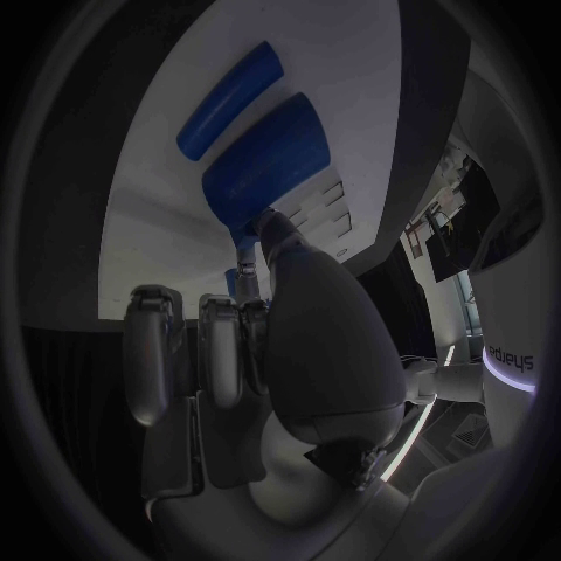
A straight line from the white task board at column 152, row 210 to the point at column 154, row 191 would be 0.4 inches long.
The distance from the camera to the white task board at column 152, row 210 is 3.1 inches.
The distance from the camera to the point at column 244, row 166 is 2.8 inches.
